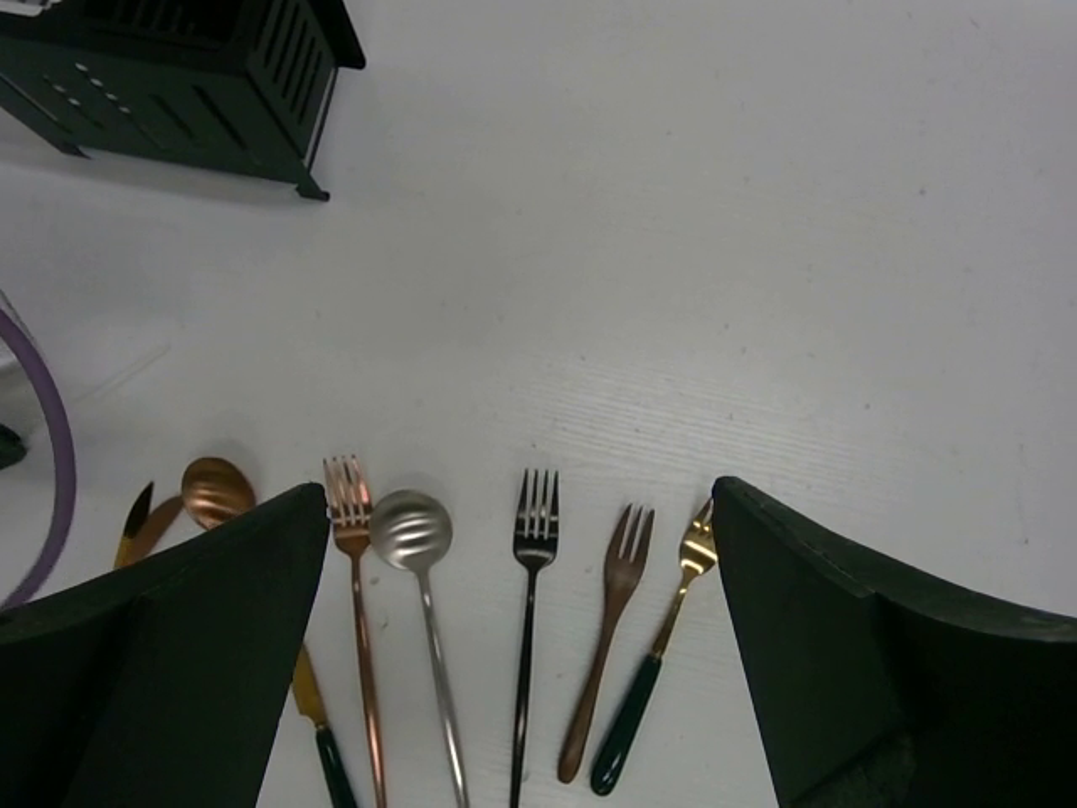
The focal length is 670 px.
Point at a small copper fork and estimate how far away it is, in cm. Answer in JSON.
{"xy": [626, 556], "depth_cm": 40.0}
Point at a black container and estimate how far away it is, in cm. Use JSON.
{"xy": [219, 85], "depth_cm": 32.4}
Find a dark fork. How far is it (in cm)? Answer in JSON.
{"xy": [535, 514], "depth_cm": 40.2}
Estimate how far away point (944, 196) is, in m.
0.44
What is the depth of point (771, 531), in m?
0.11
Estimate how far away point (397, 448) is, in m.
0.41
